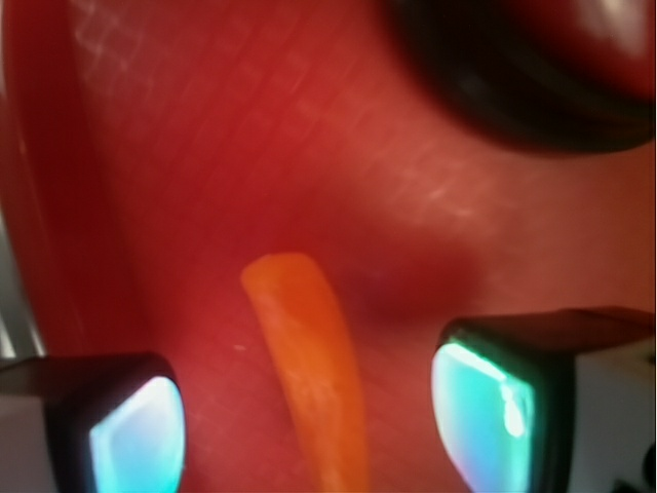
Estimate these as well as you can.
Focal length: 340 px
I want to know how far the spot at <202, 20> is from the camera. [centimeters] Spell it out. eight centimetres
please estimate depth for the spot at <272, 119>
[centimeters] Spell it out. eight centimetres
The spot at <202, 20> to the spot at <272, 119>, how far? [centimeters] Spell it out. three centimetres
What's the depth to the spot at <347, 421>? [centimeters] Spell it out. seven centimetres
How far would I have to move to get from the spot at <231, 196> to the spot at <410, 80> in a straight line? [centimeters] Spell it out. five centimetres
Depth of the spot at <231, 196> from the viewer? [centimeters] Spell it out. eight centimetres
